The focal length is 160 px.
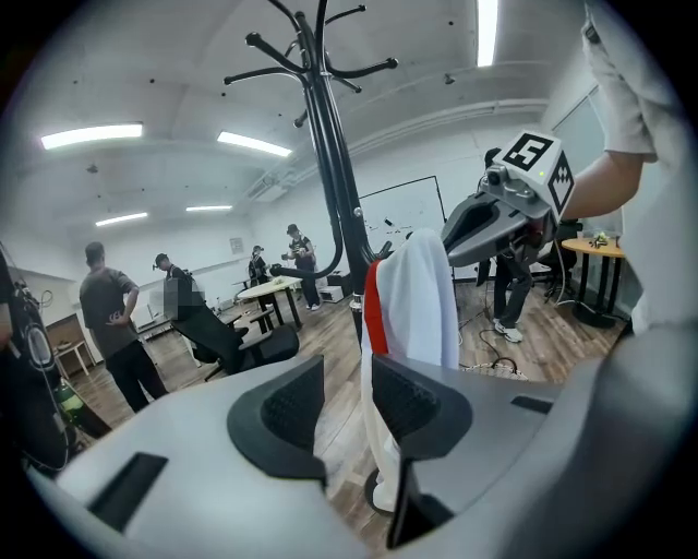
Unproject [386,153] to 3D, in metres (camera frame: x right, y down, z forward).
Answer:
(0.781, -2.393, 2.730)

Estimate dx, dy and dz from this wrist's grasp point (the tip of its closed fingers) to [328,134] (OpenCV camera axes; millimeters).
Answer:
(-33, -258, 85)

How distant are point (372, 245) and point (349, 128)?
246.5 centimetres

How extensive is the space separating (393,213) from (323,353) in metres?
1.995

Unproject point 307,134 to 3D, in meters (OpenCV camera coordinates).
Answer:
(-0.820, -2.948, 2.765)

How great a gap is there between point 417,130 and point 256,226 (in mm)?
5334

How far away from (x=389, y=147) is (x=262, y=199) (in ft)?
11.355

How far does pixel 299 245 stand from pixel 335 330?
4.966 feet

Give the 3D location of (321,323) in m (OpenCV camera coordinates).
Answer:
(-0.383, 0.718, 2.426)

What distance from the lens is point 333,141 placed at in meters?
0.197

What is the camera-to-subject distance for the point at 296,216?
4.188 m

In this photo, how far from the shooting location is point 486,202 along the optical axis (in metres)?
0.159

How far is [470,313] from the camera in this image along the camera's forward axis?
1.665m

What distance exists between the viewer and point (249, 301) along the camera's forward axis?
4772 mm

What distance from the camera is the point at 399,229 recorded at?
2.192 meters

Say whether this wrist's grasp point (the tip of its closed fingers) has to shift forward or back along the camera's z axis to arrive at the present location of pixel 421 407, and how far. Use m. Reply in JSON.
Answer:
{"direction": "back", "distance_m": 0.052}

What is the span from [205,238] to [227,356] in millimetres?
5068

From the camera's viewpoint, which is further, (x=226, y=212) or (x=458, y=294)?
(x=226, y=212)

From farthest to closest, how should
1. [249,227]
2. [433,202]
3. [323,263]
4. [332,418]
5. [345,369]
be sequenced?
[249,227], [323,263], [433,202], [345,369], [332,418]

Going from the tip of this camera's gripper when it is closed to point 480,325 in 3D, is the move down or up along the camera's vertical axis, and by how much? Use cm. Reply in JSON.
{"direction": "down", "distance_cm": 46.3}

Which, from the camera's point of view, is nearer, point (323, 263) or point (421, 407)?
point (421, 407)

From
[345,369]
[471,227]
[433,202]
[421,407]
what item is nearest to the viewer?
[421,407]

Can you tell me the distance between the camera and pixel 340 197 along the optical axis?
0.696ft

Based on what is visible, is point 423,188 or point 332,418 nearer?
point 332,418

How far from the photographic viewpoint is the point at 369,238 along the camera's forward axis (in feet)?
8.073

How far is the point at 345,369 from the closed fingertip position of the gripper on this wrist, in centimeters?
146.8

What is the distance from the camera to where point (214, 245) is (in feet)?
14.235
